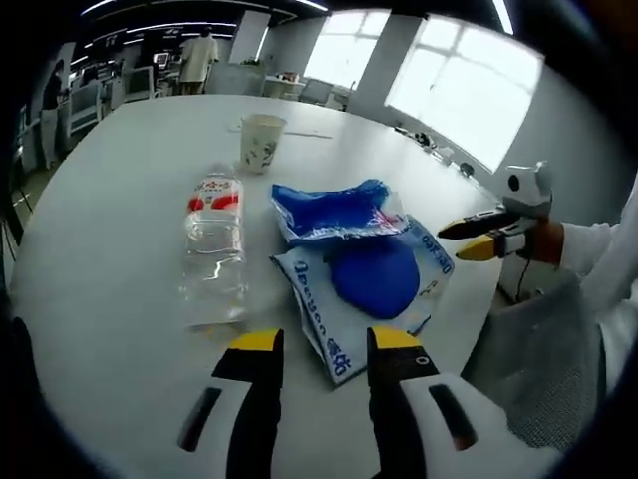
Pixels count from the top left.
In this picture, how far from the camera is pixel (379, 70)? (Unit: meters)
2.310

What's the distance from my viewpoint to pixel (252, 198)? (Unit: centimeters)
25.2

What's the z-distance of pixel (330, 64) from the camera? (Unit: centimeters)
298.4

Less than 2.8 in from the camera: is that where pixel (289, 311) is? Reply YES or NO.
NO

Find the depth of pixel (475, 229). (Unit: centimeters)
25.5

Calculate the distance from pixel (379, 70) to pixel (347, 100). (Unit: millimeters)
734

